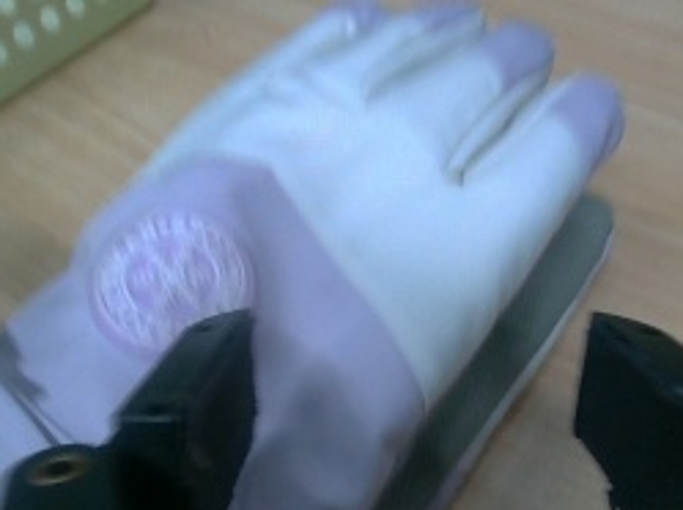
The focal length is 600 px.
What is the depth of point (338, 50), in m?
0.149
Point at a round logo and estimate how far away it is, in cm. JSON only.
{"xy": [168, 283], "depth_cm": 9.4}
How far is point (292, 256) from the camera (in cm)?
10.2
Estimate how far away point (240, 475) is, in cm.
8.5
